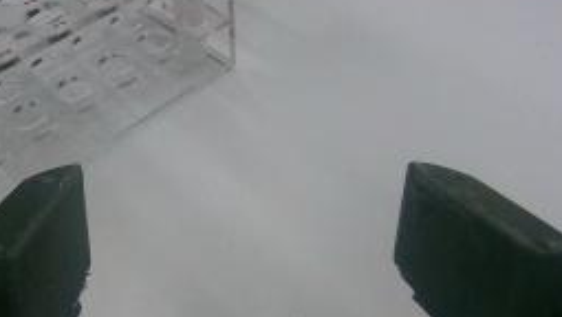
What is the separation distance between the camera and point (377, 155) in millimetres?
233

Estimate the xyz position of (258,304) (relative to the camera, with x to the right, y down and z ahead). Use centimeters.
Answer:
(-0.9, 5.6, 18.0)

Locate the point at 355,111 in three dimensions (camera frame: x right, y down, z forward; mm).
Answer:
(36, -23, 253)

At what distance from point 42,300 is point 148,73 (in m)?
0.182

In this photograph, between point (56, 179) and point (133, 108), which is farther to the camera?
point (133, 108)

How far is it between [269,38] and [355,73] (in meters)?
0.057

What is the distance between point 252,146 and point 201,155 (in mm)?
25

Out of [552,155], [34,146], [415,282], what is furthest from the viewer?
[552,155]

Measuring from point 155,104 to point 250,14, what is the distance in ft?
0.319

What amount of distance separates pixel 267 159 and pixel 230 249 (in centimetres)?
5.2

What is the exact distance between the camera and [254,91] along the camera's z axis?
0.857ft

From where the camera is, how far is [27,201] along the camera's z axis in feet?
0.253

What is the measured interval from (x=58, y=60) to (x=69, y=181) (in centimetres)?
13.5

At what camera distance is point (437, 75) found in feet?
0.892

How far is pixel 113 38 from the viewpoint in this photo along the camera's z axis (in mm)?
213

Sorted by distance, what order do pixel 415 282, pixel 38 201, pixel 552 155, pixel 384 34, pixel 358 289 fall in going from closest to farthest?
pixel 38 201 → pixel 415 282 → pixel 358 289 → pixel 552 155 → pixel 384 34

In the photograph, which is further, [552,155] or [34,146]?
[552,155]

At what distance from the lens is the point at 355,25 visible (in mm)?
302

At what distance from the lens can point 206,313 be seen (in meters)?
0.177

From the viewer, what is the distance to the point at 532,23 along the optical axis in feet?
0.995

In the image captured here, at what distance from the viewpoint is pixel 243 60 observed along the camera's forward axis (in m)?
0.279

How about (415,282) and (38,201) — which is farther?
(415,282)

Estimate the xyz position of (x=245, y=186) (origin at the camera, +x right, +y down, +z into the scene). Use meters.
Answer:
(-0.017, 0.013, 0.219)
